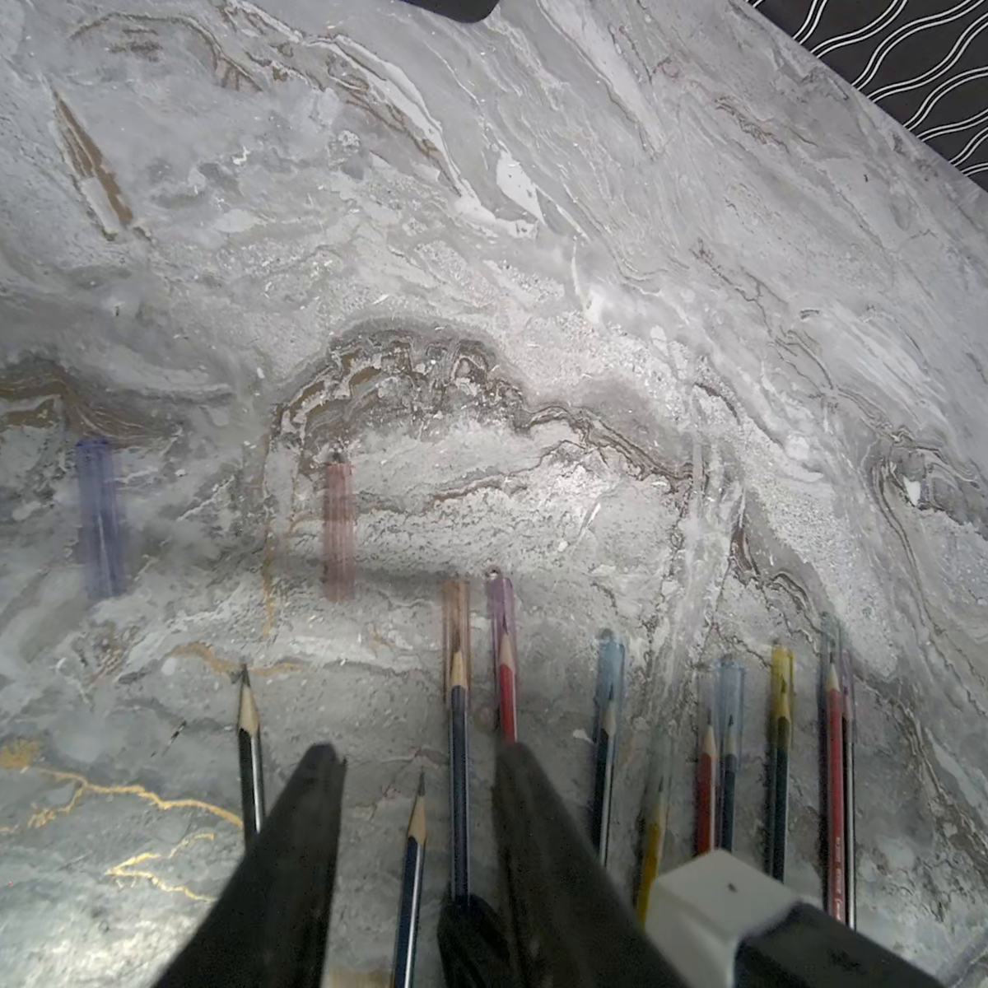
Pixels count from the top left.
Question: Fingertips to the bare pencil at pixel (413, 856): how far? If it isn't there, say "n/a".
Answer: approx. 131 mm

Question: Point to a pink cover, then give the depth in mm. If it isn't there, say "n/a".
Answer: (340, 530), 207 mm

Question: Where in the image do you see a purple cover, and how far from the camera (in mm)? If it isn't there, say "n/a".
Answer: (98, 513), 174 mm

